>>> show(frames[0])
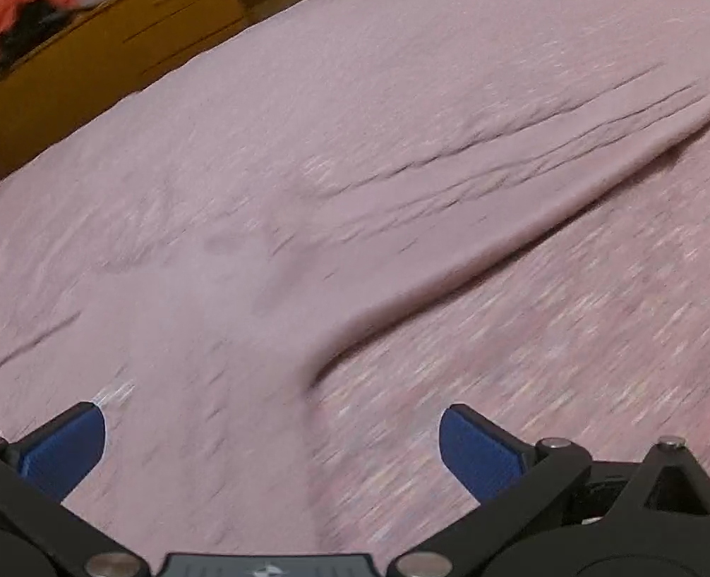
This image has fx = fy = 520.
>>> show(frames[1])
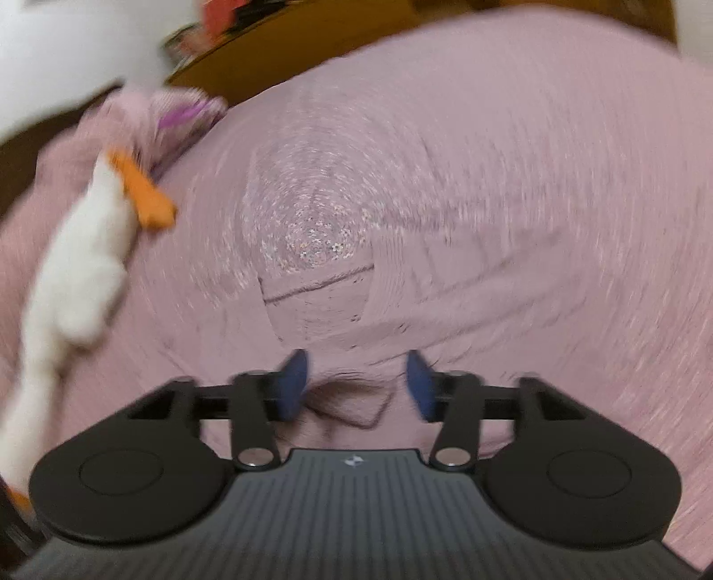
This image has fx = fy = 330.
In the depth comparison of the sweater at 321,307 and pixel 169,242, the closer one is the sweater at 321,307.
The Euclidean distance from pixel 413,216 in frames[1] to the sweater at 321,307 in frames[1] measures 14 cm.
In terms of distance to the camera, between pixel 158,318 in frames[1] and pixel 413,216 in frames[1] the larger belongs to pixel 158,318 in frames[1].
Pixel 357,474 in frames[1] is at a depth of 5 cm.
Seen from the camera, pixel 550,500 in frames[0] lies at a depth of 7 cm.
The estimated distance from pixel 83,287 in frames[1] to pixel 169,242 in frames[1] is 22 cm.
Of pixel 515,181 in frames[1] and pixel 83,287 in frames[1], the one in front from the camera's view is pixel 515,181 in frames[1].
